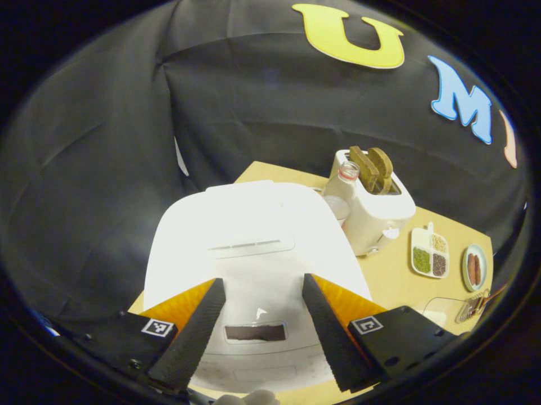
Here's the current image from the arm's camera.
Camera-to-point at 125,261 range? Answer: 47.0 cm
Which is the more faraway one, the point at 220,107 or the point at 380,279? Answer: The point at 220,107
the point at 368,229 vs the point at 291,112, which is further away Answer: The point at 291,112
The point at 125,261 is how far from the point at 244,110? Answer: 68.9 cm
